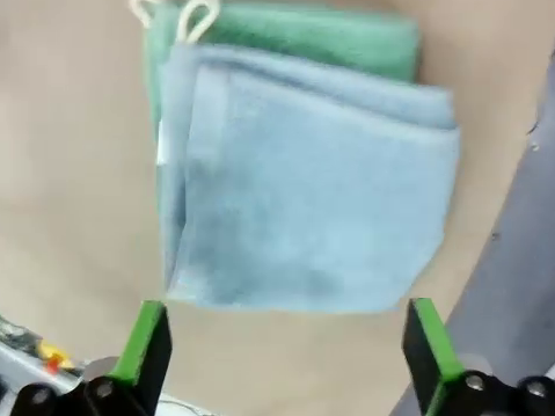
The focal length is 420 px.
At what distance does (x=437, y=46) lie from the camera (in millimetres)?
224

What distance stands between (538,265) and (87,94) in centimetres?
146.4

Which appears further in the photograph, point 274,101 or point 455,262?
point 455,262

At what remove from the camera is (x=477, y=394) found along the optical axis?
0.303 ft

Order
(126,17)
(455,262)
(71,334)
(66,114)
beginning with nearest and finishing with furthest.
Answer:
(126,17) < (455,262) < (66,114) < (71,334)

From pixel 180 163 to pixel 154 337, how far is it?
14.9 centimetres

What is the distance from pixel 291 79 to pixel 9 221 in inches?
17.15

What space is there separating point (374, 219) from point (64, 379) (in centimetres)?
108.9

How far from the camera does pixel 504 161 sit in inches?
9.80

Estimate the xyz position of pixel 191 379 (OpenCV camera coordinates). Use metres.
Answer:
(-0.115, 0.232, 0.529)

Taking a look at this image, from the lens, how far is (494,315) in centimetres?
144.8

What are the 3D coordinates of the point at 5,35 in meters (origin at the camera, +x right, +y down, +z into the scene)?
(-0.250, -0.159, 0.306)

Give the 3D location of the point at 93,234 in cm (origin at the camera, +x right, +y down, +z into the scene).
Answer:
(-19.5, 2.9, 41.7)

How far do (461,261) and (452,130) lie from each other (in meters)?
0.134

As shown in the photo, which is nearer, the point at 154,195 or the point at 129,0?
the point at 129,0

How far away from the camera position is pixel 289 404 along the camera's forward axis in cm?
49.1

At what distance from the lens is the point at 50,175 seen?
387mm

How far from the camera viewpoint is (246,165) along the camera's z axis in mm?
248

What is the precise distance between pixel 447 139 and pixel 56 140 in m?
0.337

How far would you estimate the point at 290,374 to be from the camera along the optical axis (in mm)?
452

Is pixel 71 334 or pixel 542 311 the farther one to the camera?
pixel 542 311

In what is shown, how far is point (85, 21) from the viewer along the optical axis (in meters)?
0.279

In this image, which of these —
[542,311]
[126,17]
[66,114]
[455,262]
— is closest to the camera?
[126,17]
